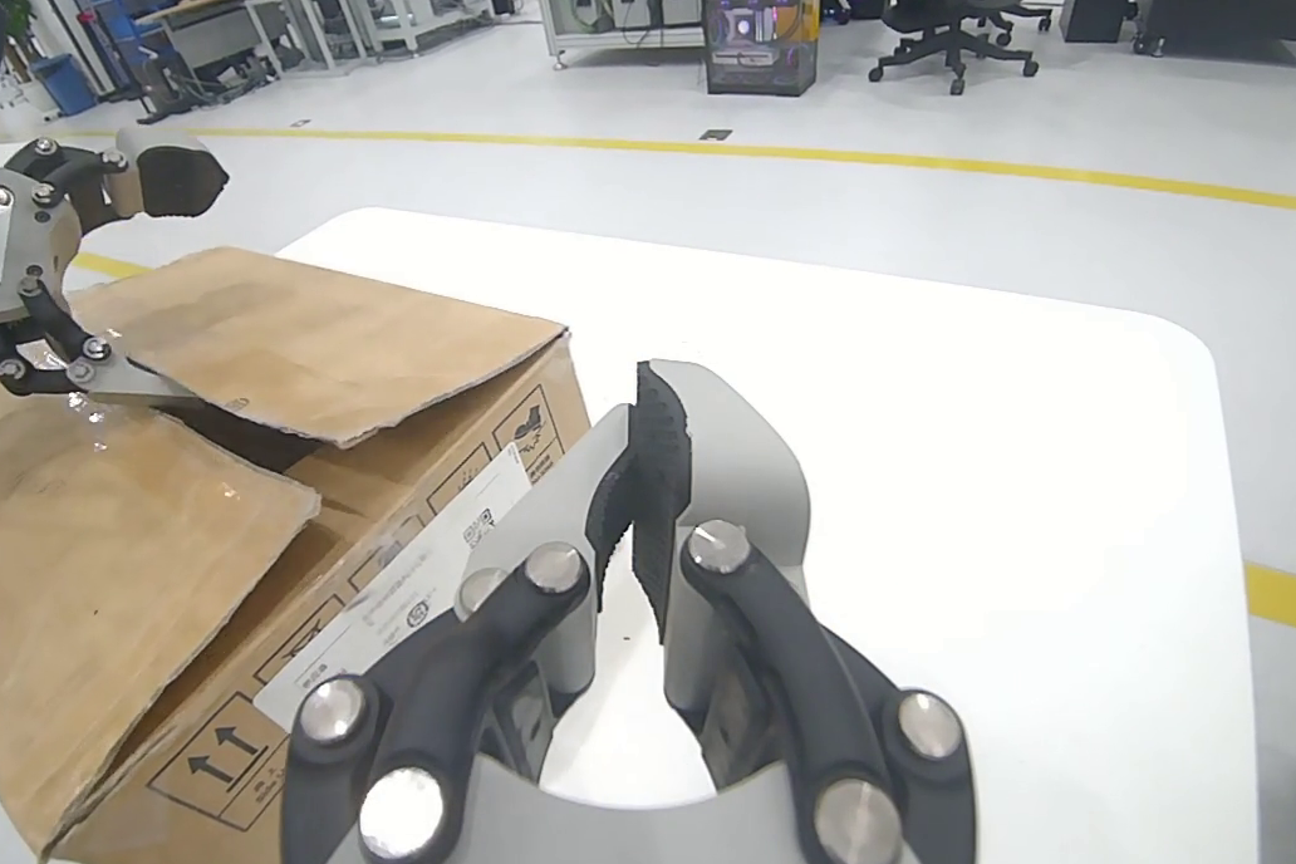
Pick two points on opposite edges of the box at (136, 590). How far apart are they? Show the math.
True size ≈ 26.6 cm
Edges: (4, 804), (335, 272)
Size in pixels = √((335 − 4)² + (804 − 272)²) = 627 px
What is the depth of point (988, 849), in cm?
24.2
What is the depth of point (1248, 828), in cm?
22.5
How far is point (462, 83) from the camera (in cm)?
371.3
